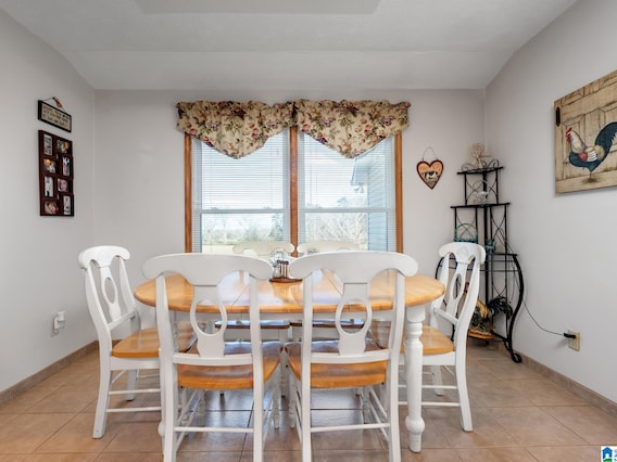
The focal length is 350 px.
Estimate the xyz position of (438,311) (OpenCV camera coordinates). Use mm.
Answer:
(760, 476, 2082)

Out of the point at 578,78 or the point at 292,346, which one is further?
the point at 578,78

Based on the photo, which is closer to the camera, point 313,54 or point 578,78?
point 578,78

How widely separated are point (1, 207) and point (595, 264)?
351 centimetres

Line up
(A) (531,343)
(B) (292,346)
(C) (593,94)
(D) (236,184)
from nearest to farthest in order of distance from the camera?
(B) (292,346) → (C) (593,94) → (A) (531,343) → (D) (236,184)

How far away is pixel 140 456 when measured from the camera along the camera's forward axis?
5.08 feet

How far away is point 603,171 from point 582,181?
139 mm

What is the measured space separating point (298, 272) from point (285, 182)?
79.4 inches

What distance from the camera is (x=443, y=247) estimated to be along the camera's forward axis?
7.19 feet

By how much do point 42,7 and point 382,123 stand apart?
8.38 ft

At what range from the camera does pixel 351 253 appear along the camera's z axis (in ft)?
4.22

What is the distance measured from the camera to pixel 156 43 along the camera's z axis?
2.54 meters

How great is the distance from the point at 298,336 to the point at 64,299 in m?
1.88

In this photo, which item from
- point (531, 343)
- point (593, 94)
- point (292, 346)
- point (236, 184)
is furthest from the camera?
point (236, 184)

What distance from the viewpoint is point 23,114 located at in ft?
7.19

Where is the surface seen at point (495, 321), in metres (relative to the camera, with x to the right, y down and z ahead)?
(1.59, 0.77, 3.05)

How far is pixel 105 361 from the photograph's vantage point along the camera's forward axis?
165cm

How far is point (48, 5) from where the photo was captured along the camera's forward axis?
6.82ft

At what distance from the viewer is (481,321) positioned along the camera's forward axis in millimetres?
2927

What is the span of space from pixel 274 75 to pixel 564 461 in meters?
3.03

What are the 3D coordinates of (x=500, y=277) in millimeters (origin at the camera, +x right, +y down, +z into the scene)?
(1601, 387, 2989)

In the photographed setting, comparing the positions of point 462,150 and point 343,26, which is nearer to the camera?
point 343,26

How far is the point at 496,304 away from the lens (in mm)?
2868
